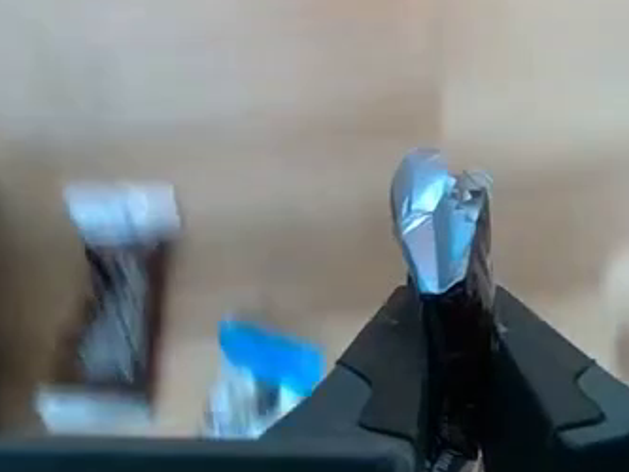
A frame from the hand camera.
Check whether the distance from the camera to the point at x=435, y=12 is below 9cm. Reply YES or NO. NO
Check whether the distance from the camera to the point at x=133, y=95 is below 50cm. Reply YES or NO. YES
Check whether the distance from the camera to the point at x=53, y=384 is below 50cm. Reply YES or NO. YES
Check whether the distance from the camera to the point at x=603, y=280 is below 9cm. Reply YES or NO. NO
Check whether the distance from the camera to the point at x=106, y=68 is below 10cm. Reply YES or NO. NO
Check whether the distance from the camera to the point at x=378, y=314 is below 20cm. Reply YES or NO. YES
